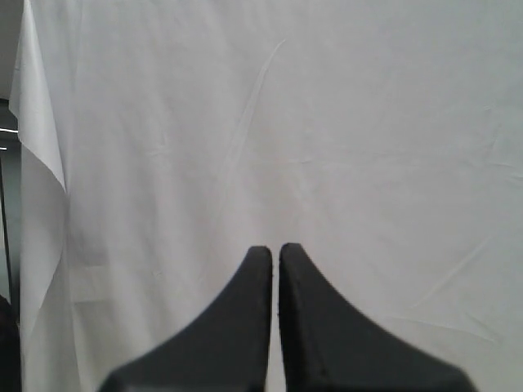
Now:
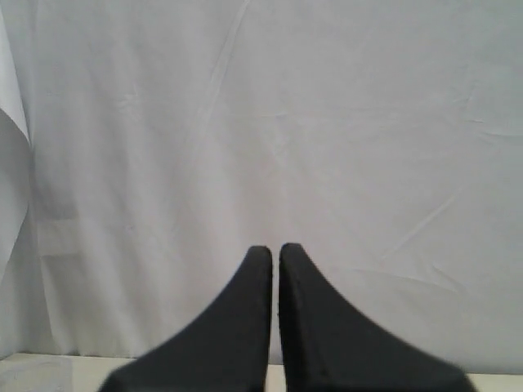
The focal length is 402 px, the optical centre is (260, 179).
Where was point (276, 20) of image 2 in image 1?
[299, 72]
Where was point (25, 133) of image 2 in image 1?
[62, 182]
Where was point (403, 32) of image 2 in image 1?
[423, 80]
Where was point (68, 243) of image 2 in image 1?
[98, 289]
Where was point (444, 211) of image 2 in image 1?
[477, 257]
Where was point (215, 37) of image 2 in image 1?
[241, 90]
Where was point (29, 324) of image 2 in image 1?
[58, 372]
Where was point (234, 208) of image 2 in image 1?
hidden
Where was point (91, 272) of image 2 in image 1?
[119, 318]
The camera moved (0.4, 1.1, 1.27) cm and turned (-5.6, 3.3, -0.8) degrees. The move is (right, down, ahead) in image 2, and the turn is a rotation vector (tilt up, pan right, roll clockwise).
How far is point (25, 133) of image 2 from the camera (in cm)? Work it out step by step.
Match in image 1: (62, 182)
Lens distortion: small
Corrected for the turn = (62, 182) rotated by (5.6, -3.3, 0.8) degrees = (32, 139)
Disparity in x = 32 - 25 = 7 px, too small to triangulate
Estimated depth ≈ 81.1 cm
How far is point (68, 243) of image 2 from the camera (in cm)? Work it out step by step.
Match in image 1: (98, 289)
Lens distortion: small
Corrected for the turn = (98, 289) rotated by (5.6, -3.3, 0.8) degrees = (73, 248)
Disparity in x = 73 - 68 = 5 px, too small to triangulate
Estimated depth ≈ 81.9 cm
